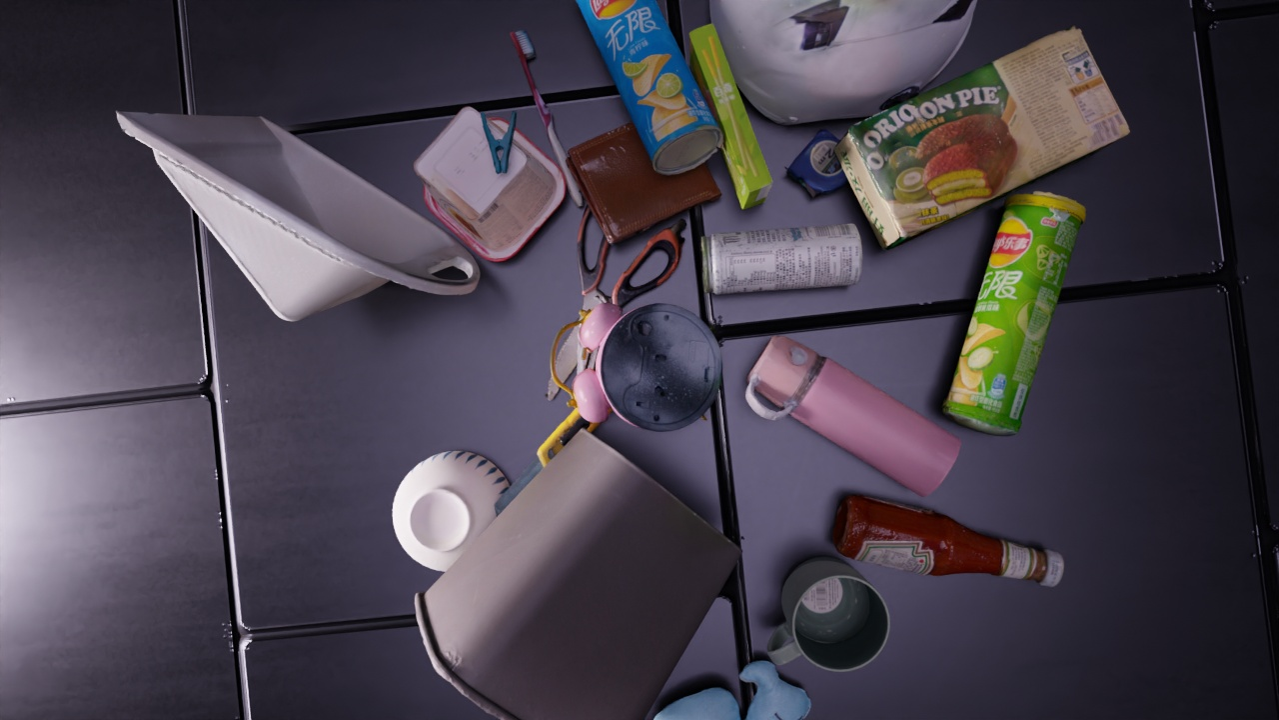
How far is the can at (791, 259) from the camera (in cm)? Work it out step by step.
Opposite edges: (704, 265), (862, 253)
Actual span ~ 15.0 cm
Span in pixels = sqrt((862 - 704)**2 + (265 - 253)**2) = 158 px
Focal length ~ 920 px
Distance = focal length * actual span / span in pixels = 920 * 15.0 / 158 = 87.3 cm
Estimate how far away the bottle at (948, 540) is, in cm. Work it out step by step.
Opposite edges: (833, 521), (1062, 574)
Actual span ~ 21.9 cm
Span in pixels = sqrt((1062 - 833)**2 + (574 - 521)**2) = 235 px
Distance = focal length * actual span / span in pixels = 920 * 21.9 / 235 = 85.7 cm
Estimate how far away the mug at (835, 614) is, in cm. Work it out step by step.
Opposite edges: (773, 632), (889, 632)
Actual span ~ 10.5 cm
Span in pixels = 889 - 773 = 116 px
Distance = focal length * actual span / span in pixels = 920 * 10.5 / 116 = 83.3 cm
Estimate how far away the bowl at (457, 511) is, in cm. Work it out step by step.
Opposite edges: (486, 457), (402, 548)
Actual span ~ 11.8 cm
Span in pixels = sqrt((486 - 402)**2 + (548 - 457)**2) = 124 px
Distance = focal length * actual span / span in pixels = 920 * 11.8 / 124 = 87.5 cm
